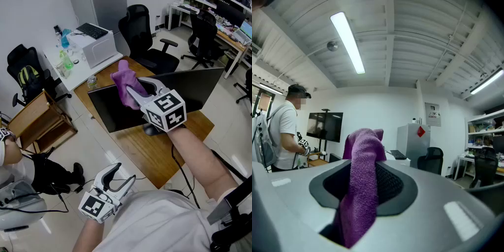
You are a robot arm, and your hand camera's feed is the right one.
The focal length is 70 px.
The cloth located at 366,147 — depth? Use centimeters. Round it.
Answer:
9cm.
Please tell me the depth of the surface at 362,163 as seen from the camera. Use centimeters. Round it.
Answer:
Somewhere near 8cm.
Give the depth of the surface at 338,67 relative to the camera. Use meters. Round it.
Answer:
The depth is 1.35m.
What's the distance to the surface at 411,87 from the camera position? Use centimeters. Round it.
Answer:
Somewhere near 193cm.
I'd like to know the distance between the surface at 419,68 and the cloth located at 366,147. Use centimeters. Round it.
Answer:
Around 212cm.
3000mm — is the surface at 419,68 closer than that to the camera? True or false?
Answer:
True
